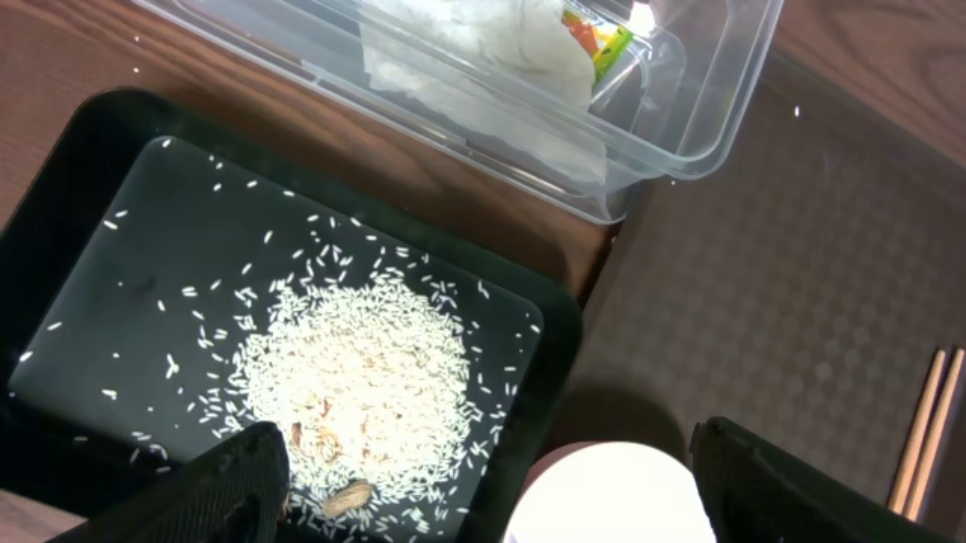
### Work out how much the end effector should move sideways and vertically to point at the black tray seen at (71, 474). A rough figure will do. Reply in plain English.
Centering the claw on the black tray seen at (71, 474) means moving it 21 centimetres to the left and 13 centimetres down.

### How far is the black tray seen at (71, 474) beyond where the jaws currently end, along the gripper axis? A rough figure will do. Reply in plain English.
Along the tool axis, the black tray seen at (71, 474) sits beyond the tool tip by 10 centimetres.

